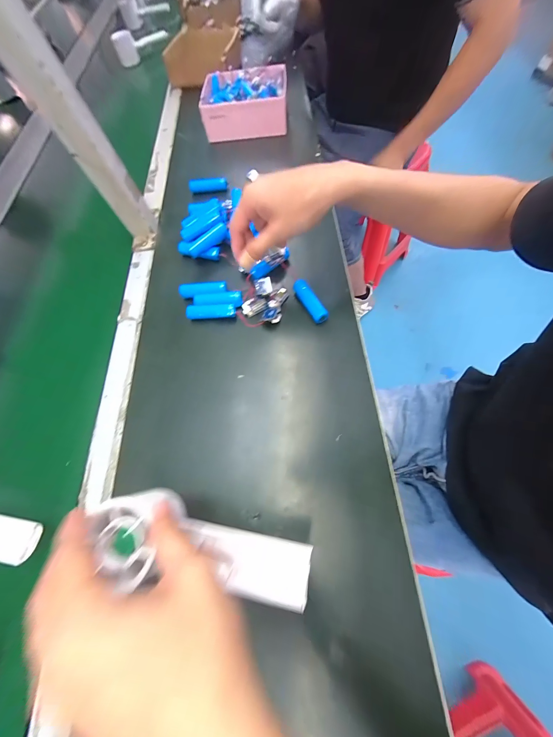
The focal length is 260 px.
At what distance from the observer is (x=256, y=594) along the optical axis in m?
0.179

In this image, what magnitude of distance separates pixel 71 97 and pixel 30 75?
34 millimetres

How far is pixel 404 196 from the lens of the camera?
0.269 metres

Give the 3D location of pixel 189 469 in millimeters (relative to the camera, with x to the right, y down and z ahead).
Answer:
(-159, 186, 477)

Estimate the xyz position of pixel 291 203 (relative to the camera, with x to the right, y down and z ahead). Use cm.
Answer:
(1.4, -15.6, 24.5)

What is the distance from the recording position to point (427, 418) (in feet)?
1.361

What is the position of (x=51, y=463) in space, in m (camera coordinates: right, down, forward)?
(-0.668, 0.281, 0.767)

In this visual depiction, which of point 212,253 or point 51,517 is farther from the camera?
point 51,517

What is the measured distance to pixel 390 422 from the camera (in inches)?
16.13

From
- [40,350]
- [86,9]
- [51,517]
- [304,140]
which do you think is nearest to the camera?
[304,140]

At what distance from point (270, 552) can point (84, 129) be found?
1.626ft

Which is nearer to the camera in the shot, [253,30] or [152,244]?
[152,244]

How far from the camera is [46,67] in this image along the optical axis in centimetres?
26.7

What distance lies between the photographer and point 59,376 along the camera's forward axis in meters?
0.822

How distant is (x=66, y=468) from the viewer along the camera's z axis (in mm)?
784

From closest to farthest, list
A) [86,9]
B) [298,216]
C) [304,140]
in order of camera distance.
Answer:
[298,216] < [304,140] < [86,9]

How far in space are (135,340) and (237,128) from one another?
0.474 metres

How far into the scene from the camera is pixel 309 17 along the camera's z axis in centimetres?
70.8

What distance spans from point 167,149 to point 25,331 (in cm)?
67.5

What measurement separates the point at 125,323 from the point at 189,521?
0.991 ft

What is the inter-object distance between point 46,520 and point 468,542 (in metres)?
0.940

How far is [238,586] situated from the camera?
184 millimetres

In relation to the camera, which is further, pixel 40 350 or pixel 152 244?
pixel 40 350
